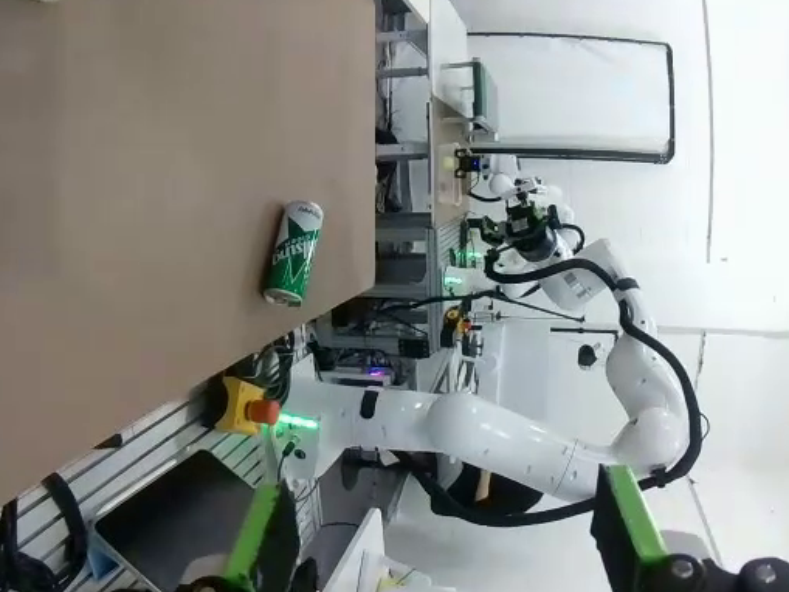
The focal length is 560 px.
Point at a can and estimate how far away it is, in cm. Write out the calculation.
Position in the image: (299, 227)
Edges: (281, 305), (306, 202)
Apparent size = √((306 − 281)² + (305 − 202)²) = 106 px
True size ≈ 13.5 cm
Depth = focal length × true size / apparent size = 560 × 13.5 / 106 = 71.3 cm
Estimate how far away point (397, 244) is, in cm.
308.1
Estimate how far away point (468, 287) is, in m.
2.832
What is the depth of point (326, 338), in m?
3.022
